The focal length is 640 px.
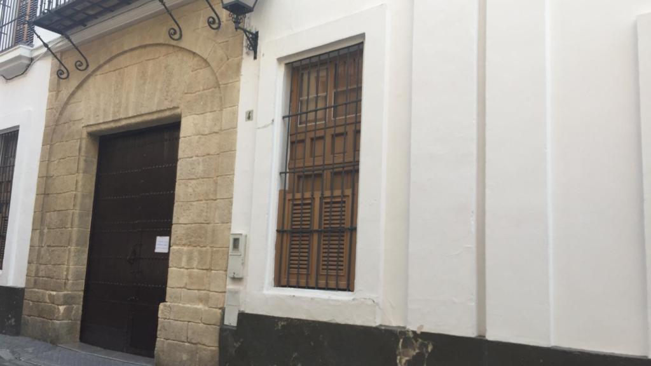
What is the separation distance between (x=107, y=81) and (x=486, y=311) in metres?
5.68

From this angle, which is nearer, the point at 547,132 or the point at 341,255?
the point at 547,132

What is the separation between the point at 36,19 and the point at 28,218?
2.63 meters

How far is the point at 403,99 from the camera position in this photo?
16.4ft

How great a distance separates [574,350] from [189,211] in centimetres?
401

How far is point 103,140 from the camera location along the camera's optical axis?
8.29m

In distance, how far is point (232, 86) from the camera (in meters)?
6.38

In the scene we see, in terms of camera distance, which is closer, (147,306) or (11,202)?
(147,306)

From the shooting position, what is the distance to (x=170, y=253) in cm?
673

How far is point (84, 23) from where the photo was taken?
808 cm

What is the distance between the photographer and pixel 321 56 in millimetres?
5766

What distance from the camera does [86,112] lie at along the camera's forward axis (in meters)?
8.16

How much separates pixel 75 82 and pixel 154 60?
162cm

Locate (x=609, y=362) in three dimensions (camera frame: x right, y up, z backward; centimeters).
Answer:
(165, -104, -372)

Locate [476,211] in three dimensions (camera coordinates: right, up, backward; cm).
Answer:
(104, -20, -443)

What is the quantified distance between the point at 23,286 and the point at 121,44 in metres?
3.48

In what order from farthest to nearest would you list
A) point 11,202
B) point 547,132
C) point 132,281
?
point 11,202, point 132,281, point 547,132

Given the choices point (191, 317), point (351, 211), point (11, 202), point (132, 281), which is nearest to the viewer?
point (351, 211)

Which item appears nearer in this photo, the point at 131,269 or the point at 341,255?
the point at 341,255

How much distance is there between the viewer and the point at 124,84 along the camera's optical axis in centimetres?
768

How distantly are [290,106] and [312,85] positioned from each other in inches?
11.8

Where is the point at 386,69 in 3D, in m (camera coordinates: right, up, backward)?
(0.49, 0.91, -5.13)

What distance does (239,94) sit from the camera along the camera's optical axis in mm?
6289
